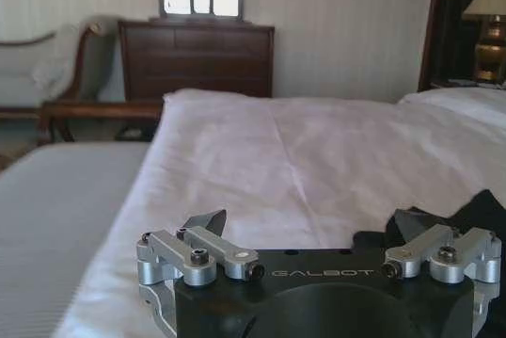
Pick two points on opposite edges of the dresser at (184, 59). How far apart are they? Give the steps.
Physical size: about 110.4 cm
Endpoints: (122, 61), (272, 57)
Size in the image = sqrt((272 - 122)^2 + (61 - 57)^2) = 150 px
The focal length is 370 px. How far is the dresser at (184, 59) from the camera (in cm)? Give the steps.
Distance from the camera = focal length * physical size / size in the image = 370 * 110.4 / 150 = 272.3 cm
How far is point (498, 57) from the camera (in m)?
2.328
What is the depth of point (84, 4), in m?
2.969
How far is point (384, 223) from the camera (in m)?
0.589
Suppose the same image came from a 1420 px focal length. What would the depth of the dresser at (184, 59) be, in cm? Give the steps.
Distance from the camera = focal length * physical size / size in the image = 1420 * 110.4 / 150 = 1045.1 cm
